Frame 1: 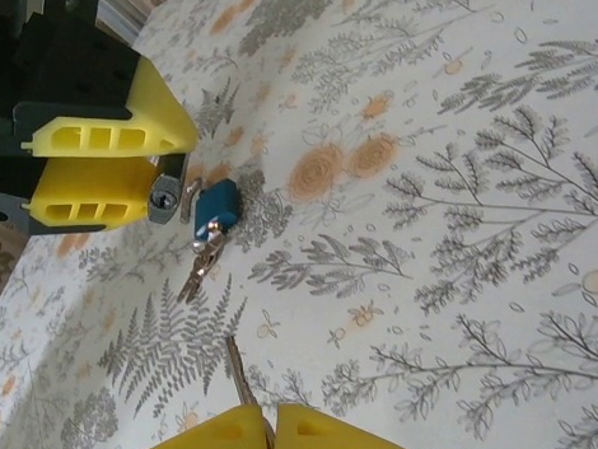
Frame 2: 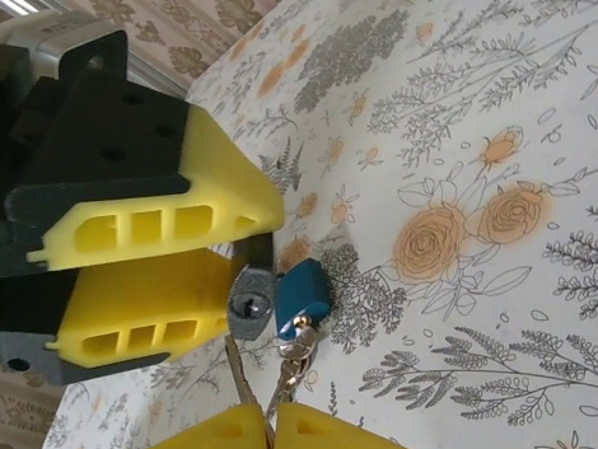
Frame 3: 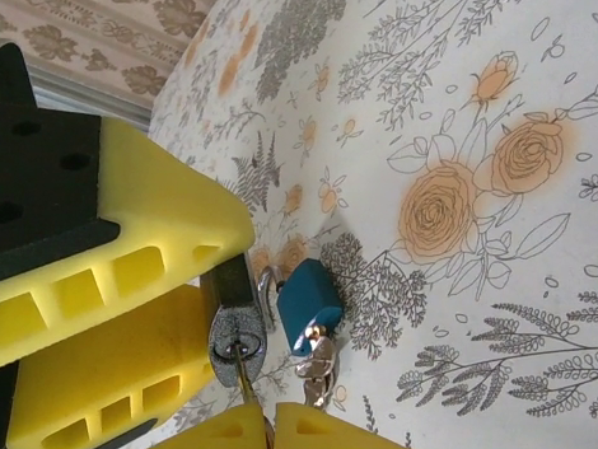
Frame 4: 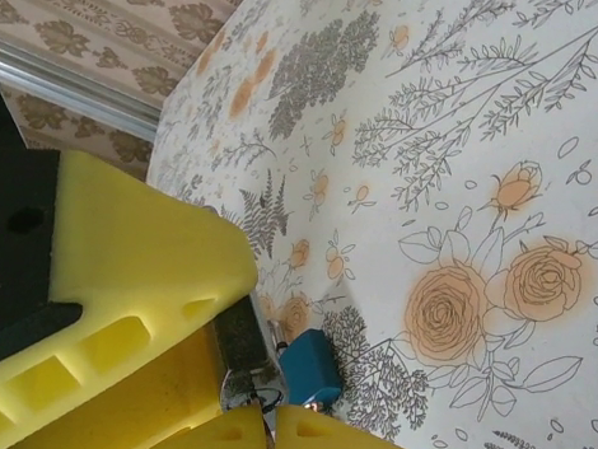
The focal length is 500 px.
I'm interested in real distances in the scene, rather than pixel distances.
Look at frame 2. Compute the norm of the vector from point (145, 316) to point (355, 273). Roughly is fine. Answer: approx. 15 centimetres
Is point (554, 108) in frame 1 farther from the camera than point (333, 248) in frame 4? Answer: no
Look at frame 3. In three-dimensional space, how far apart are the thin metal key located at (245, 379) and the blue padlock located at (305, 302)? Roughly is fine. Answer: approx. 14 centimetres
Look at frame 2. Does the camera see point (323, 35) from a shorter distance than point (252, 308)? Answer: no
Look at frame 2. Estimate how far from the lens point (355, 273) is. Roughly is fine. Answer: approx. 27 centimetres
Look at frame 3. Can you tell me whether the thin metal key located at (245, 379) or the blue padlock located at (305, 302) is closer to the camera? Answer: the thin metal key
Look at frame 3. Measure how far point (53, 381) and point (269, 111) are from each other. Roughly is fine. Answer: approx. 29 centimetres
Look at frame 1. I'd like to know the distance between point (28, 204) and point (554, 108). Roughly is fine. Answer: approx. 23 centimetres
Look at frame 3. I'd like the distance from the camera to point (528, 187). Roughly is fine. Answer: approx. 17 centimetres
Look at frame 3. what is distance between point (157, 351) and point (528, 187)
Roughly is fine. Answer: approx. 13 centimetres
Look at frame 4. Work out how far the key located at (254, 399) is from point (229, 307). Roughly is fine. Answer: approx. 2 centimetres
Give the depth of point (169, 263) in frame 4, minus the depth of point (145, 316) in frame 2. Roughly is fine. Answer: -6 centimetres
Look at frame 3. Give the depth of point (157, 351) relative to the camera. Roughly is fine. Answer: approx. 12 centimetres
